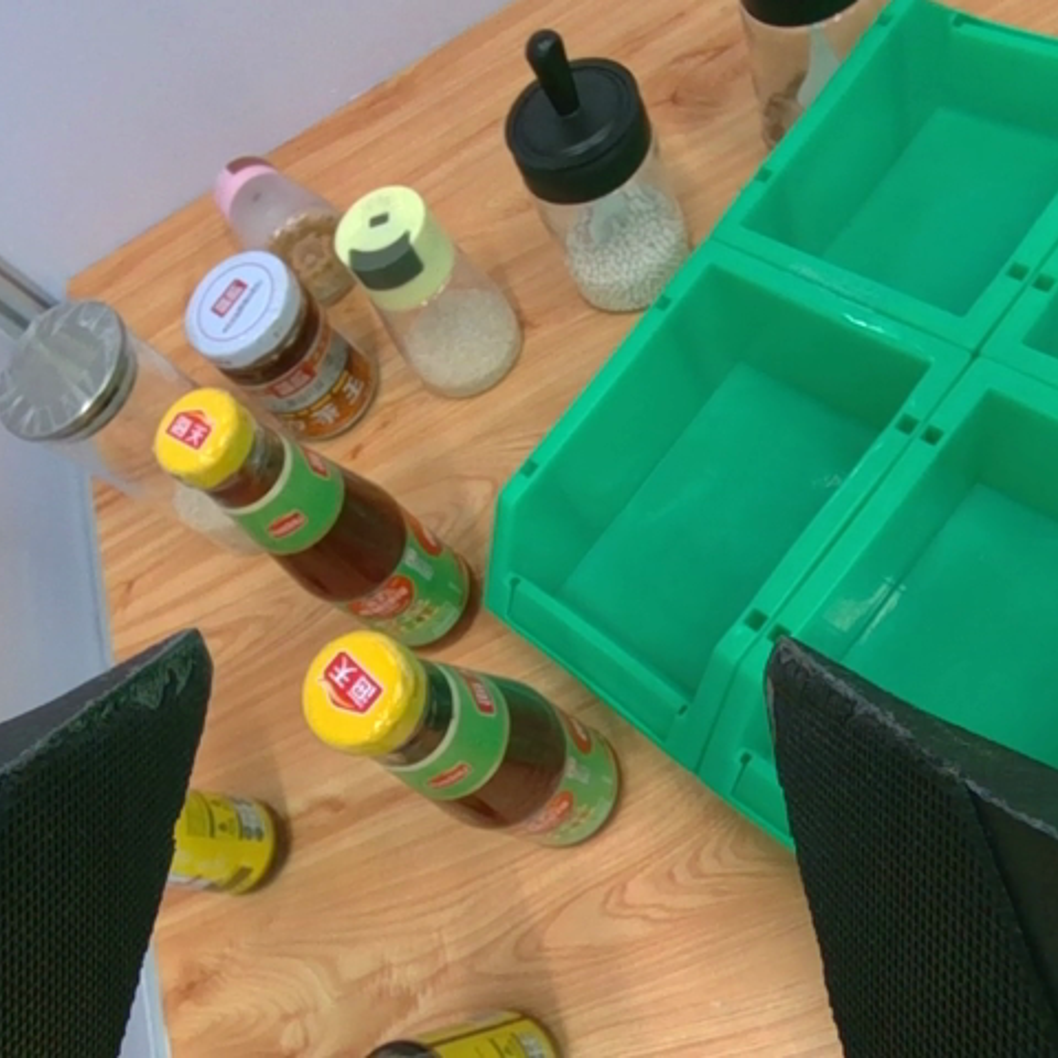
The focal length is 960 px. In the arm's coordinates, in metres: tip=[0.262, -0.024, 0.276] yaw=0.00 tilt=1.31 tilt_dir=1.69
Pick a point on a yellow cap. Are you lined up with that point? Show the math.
Yellow cap: at (362, 695)
Going straight down, the gripper lands at: (754, 838)
Gap right in the picture ≈ -0.071 m
Gap up in the picture ≈ 0.019 m
Picture right, in the arm's axes = (cos(yaw), sin(yaw)) = (cos(0.00), sin(0.00)) = (1.000, 0.000)
Picture up, in the arm's axes = (-sin(yaw), cos(yaw)) = (0.000, 1.000)
Move = gap right · picture right + gap up · picture up = -0.071 · (1.000, 0.000) + 0.019 · (0.000, 1.000) = (-0.071, 0.019) m
Target = tip + move = (0.262, -0.024) + (-0.071, 0.019) = (0.191, -0.005) m
Distance to move = √((-0.071)² + 0.019²) = 0.073 m
Lined up (within 0.02 m)? 0.073 ≥ 0.02, so no
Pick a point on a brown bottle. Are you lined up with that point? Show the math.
Brown bottle: at (322, 519)
Going straight down, the gripper lands at: (754, 838)
Gap right in the picture ≈ -0.126 m
Gap up in the picture ≈ 0.104 m
Picture right, in the arm's axes = (cos(yaw), sin(yaw)) = (cos(0.00), sin(0.00)) = (1.000, 0.000)
Picture up, in the arm's axes = (-sin(yaw), cos(yaw)) = (0.000, 1.000)
Move = gap right · picture right + gap up · picture up = -0.126 · (1.000, 0.000) + 0.104 · (0.000, 1.000) = (-0.126, 0.104) m
Target = tip + move = (0.262, -0.024) + (-0.126, 0.104) = (0.136, 0.080) m
Distance to move = √((-0.126)² + 0.104²) = 0.163 m
Lined up (within 0.02 m)? 0.163 ≥ 0.02, so no
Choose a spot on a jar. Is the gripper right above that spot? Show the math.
Jar: at (263, 336)
Going straight down, the gripper lands at: (754, 838)
Gap right in the picture ≈ -0.195 m
Gap up in the picture ≈ 0.228 m
Picture right, in the arm's axes = (cos(yaw), sin(yaw)) = (cos(0.00), sin(0.00)) = (1.000, 0.000)
Picture up, in the arm's axes = (-sin(yaw), cos(yaw)) = (0.000, 1.000)
Move = gap right · picture right + gap up · picture up = -0.195 · (1.000, 0.000) + 0.228 · (0.000, 1.000) = (-0.195, 0.228) m
Target = tip + move = (0.262, -0.024) + (-0.195, 0.228) = (0.067, 0.204) m
Distance to move = √((-0.195)² + 0.228²) = 0.300 m
Lined up (within 0.02 m)? 0.300 ≥ 0.02, so no
